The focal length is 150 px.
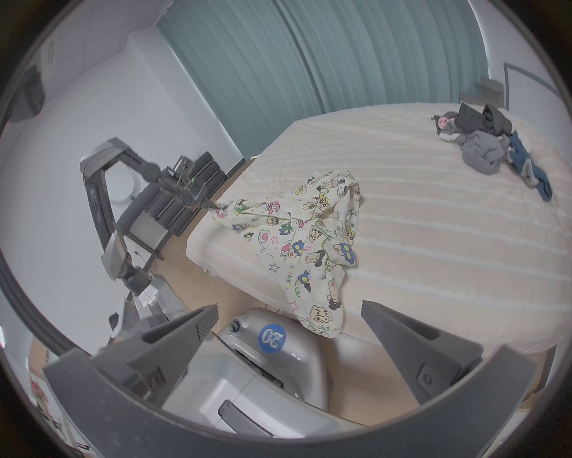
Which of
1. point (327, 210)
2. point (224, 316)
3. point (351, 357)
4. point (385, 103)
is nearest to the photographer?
point (327, 210)

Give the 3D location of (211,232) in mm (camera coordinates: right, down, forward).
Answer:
(-325, 12, 629)

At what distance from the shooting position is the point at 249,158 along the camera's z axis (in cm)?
254.6

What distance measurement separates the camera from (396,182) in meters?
0.384

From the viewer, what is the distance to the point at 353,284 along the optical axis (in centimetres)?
28.0

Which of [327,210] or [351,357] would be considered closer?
[327,210]

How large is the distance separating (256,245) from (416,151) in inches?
26.04

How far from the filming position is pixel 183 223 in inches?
75.10

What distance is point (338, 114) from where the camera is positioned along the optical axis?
101.2 centimetres

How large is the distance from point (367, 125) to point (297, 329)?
101.9 cm

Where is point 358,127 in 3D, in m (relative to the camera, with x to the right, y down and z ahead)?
(0.396, -0.556, 0.697)

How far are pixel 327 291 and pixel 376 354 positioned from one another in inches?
20.03

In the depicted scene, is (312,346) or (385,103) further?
(385,103)

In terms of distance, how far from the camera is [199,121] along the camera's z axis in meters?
1.789

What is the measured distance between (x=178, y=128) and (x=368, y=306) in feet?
9.093

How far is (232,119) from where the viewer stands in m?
1.924

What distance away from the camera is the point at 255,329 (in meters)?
0.470

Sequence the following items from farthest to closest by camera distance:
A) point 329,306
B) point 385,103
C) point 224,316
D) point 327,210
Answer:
point 385,103 → point 224,316 → point 327,210 → point 329,306

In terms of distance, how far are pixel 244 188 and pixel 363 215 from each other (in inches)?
23.80

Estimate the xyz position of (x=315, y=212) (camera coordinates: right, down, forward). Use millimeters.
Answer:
(79, -45, 410)

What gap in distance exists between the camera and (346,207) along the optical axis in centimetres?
35.9

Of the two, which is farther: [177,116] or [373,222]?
[177,116]

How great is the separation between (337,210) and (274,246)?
0.194 meters
